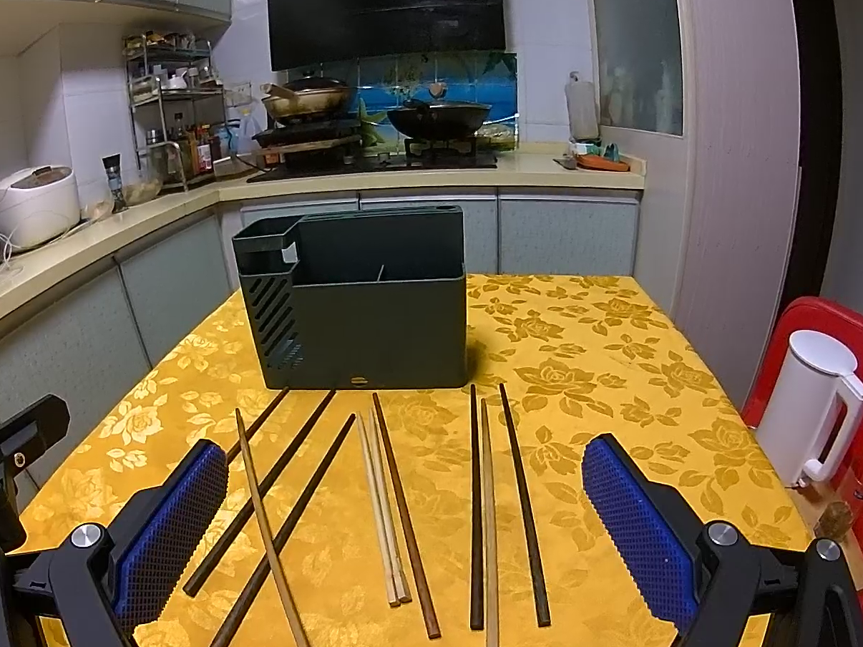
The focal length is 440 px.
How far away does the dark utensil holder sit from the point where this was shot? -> 39.0 cm
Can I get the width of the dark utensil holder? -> 20.7 cm
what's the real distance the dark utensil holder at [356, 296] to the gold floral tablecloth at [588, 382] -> 24.5 cm
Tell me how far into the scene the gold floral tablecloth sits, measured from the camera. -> 41.7 cm
